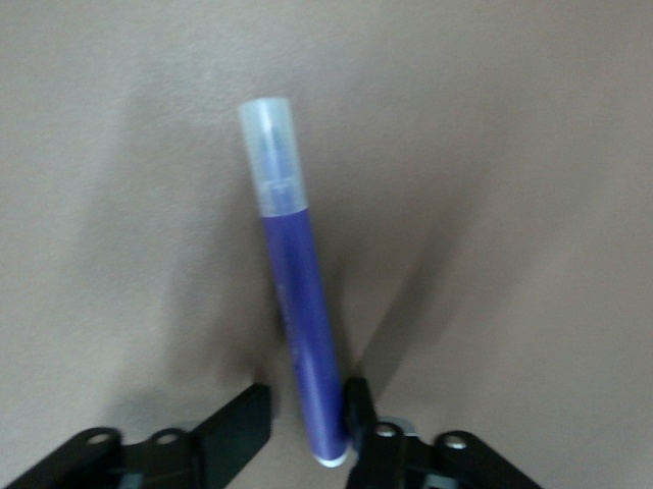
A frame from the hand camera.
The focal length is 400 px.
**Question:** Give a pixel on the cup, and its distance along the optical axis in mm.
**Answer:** can't see any cup

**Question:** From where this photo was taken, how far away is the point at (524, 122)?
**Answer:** about 142 mm

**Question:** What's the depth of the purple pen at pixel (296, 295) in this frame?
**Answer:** about 133 mm

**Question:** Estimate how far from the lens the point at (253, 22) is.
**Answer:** about 124 mm

